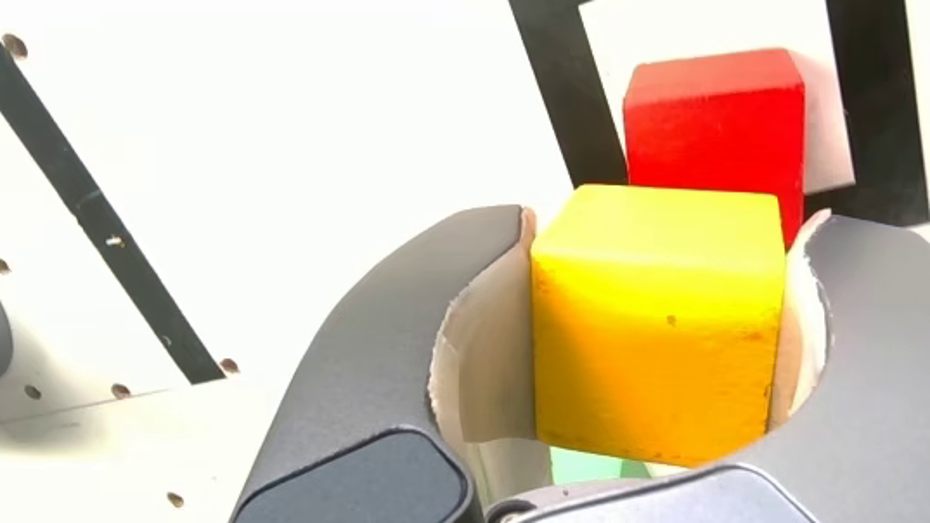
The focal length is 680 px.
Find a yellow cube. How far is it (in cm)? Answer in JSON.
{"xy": [660, 321], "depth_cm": 10.2}
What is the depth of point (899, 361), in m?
0.071
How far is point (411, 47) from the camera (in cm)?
19.9
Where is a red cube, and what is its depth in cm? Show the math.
Pixel: (716, 132)
Edge pixels: (626, 146), (804, 146)
Apparent size = 804 - 626 = 178 px
Real size ≈ 4.0 cm
Distance = focal length * real size / apparent size = 680 * 4.0 / 178 = 15.3 cm
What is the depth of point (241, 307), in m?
0.262
